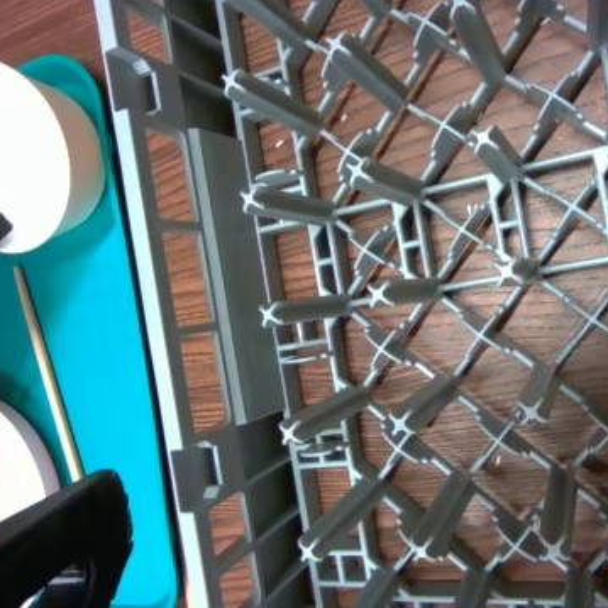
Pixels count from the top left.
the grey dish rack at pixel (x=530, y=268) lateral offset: 6.7 centimeters to the right.
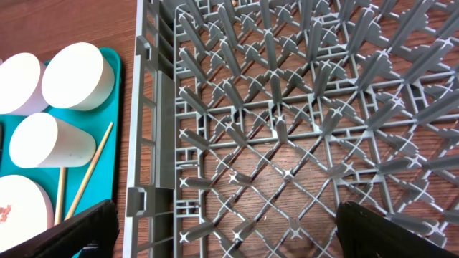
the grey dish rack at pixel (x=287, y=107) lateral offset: 7.9 centimeters to the right.
